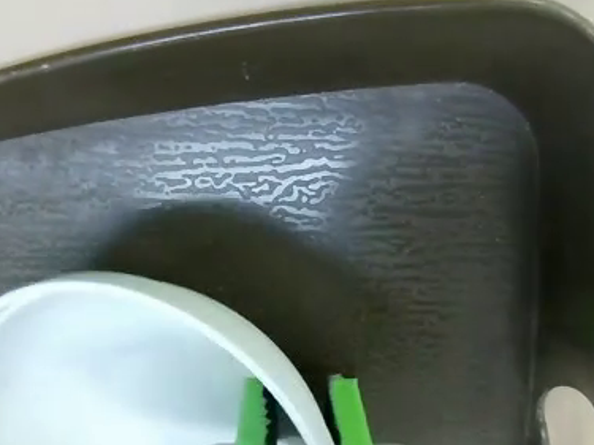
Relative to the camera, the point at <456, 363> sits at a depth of 15.8 cm.
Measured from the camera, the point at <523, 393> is 15.8 cm away.
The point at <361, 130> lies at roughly 14.5 cm from the camera.
